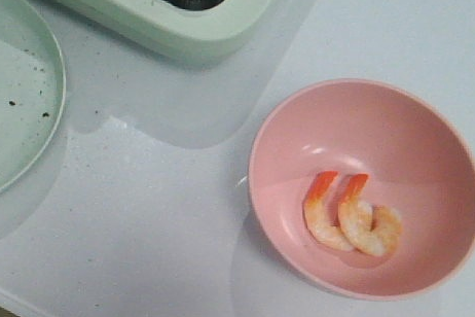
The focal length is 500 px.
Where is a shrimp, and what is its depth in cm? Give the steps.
Location: (377, 241)
Endpoints: (344, 191), (393, 250)
Apparent span = sqrt((393 - 344)^2 + (250 - 191)^2) = 77 px
Physical span: about 4.8 cm
Depth = focal length * physical span / apparent span = 500 * 4.8 / 77 = 31.2 cm
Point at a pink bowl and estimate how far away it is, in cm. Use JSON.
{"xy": [348, 126], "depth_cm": 33.4}
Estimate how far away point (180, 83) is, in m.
0.371
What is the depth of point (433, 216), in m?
0.317
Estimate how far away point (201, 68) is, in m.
0.376
